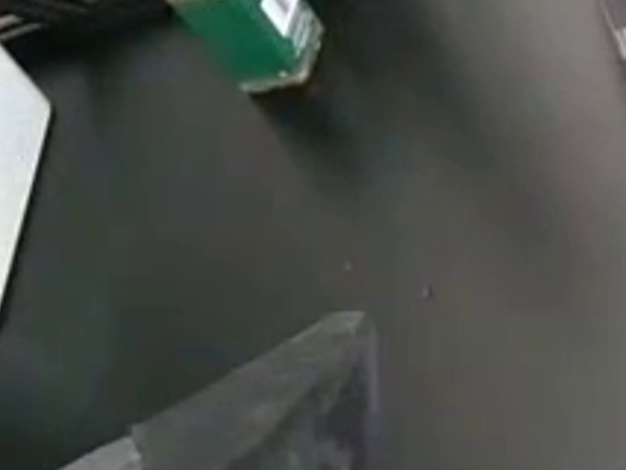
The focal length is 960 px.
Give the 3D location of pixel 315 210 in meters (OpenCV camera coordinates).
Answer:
(0.004, -0.012, 0.470)

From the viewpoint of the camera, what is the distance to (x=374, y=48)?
0.51 m

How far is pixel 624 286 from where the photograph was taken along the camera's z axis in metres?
0.36

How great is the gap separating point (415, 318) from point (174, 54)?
10.38 inches

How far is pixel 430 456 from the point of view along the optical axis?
0.37m

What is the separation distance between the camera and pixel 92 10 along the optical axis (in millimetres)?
628

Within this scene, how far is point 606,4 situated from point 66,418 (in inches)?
12.43

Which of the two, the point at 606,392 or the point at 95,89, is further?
the point at 95,89

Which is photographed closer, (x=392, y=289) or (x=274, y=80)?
(x=392, y=289)

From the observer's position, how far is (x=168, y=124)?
558 mm

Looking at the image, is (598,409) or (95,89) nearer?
(598,409)

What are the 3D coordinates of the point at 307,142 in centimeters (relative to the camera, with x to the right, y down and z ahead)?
(-0.1, -4.7, 49.8)

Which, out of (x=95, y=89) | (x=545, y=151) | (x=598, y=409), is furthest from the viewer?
(x=95, y=89)

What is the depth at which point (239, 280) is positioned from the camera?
46.9 cm

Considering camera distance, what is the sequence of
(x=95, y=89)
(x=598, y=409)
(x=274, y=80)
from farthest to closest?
1. (x=95, y=89)
2. (x=274, y=80)
3. (x=598, y=409)

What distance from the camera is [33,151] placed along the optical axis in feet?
1.93

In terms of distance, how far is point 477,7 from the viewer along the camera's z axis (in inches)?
19.45

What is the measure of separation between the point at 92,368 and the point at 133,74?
7.68 inches

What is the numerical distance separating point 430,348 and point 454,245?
4.9cm

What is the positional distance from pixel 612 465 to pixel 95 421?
0.24m

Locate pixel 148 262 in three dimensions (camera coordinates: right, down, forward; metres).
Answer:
(-0.076, 0.013, 0.504)

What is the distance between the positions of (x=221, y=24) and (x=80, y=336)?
0.16 metres

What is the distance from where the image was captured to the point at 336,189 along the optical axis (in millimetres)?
470
